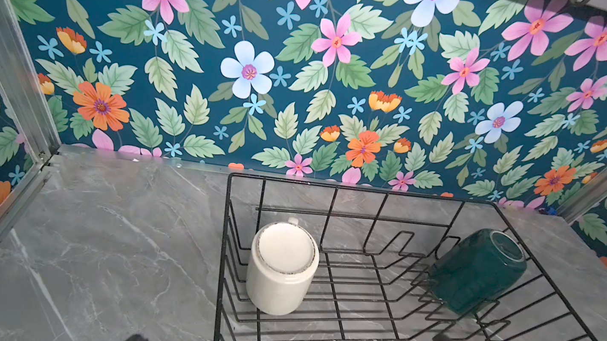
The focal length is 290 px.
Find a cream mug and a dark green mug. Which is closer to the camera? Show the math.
Cream mug: pixel (282, 264), depth ≈ 32.6 cm
Dark green mug: pixel (481, 265), depth ≈ 38.0 cm
Depths: 32.6 < 38.0
Answer: cream mug
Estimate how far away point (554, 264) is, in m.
0.594
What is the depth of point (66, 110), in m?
0.500
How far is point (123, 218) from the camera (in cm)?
43.9
